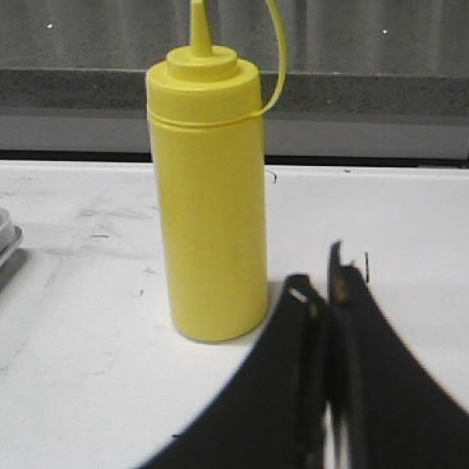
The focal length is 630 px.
How much farther forward along the tool axis is the bottle at (205, 111) than the fingertips? In cm, please. Format: JSON

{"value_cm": 20.8}

How big is the sideways gap from the hand to the bottle at (205, 111), and which way? In cm, please. Format: JSON Positive means left.

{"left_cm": 6.0}

